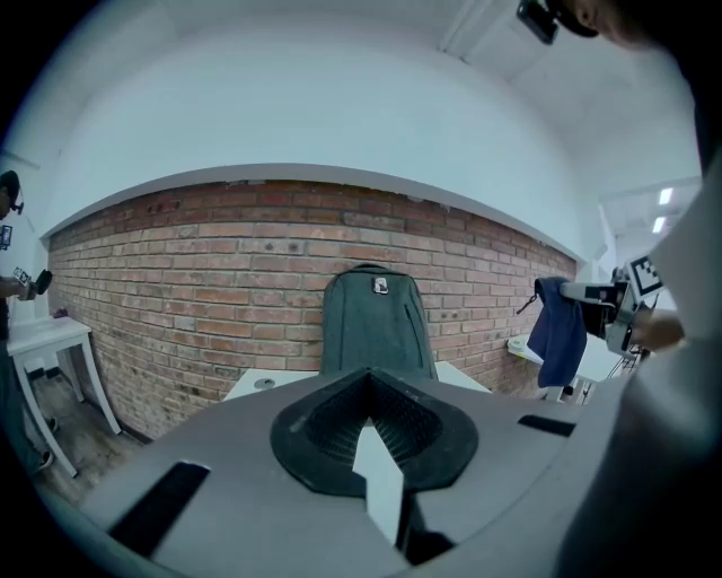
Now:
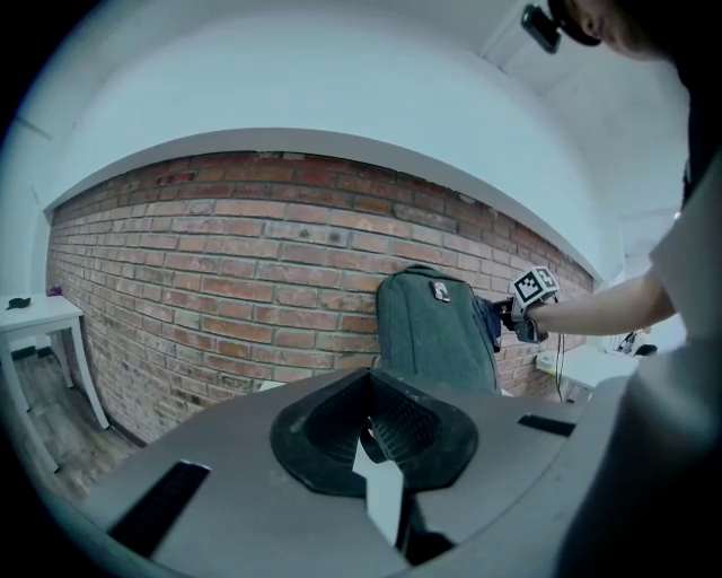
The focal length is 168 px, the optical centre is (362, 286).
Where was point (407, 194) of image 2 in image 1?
[355, 203]
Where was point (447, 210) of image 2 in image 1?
[394, 212]
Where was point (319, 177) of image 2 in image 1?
[278, 198]
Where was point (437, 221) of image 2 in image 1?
[384, 223]
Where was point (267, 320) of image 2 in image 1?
[246, 318]
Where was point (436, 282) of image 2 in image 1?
[377, 278]
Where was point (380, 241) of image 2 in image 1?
[332, 246]
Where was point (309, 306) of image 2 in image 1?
[278, 305]
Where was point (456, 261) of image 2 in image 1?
[405, 256]
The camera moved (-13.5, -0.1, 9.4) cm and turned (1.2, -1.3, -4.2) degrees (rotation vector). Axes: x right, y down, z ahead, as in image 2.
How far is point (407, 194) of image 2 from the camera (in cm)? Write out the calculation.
Same point in image 1: (355, 203)
Lens distortion: too large to triangulate
Depth by eye: about 49.0 cm
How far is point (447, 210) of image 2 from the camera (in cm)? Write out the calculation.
Same point in image 1: (394, 212)
Lens distortion: too large to triangulate
Depth by eye: about 51.7 cm
